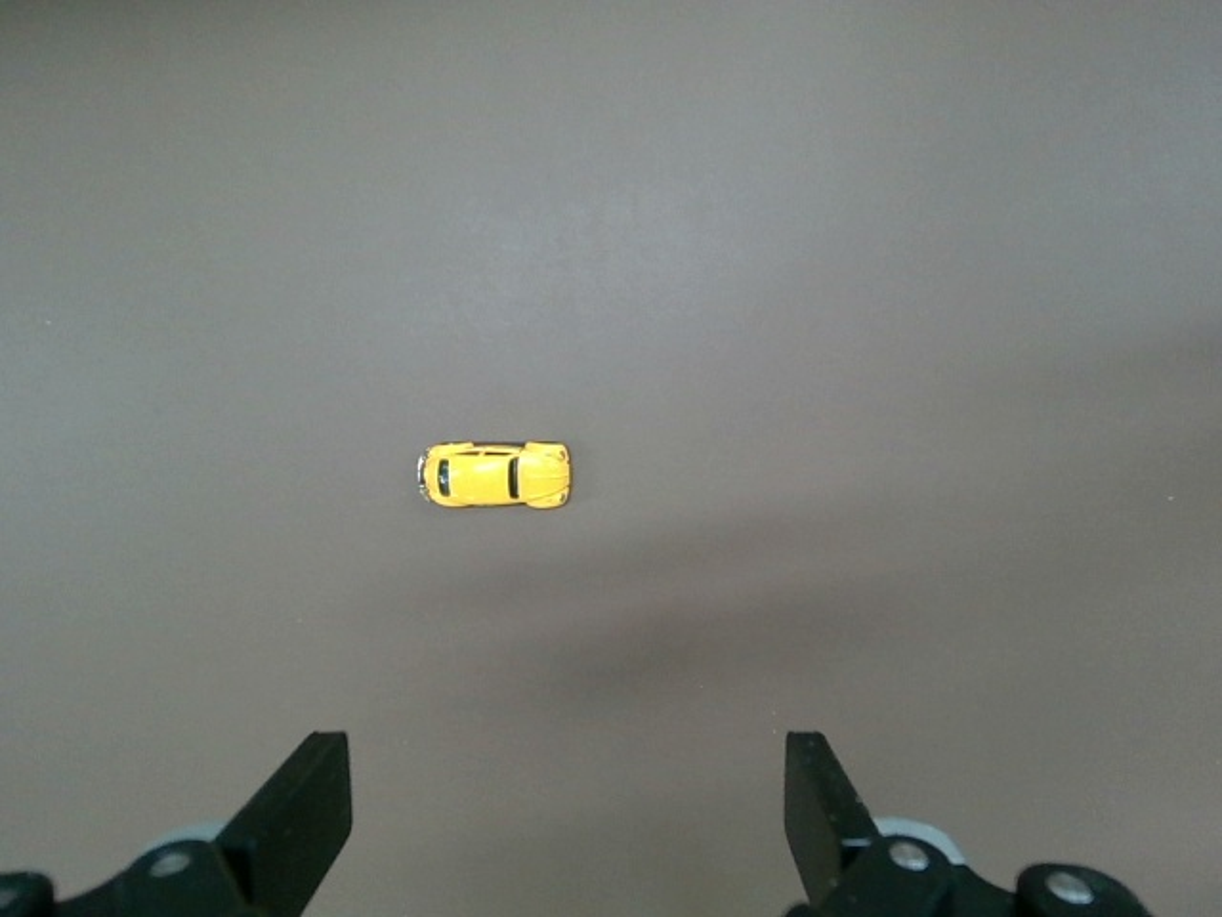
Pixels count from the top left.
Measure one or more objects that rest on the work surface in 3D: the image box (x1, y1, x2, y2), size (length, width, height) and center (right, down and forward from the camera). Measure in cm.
- yellow toy car: [416, 441, 571, 508]; [10.9, 4.5, 3.2]; [-8.4, 1.0, 53.5] cm

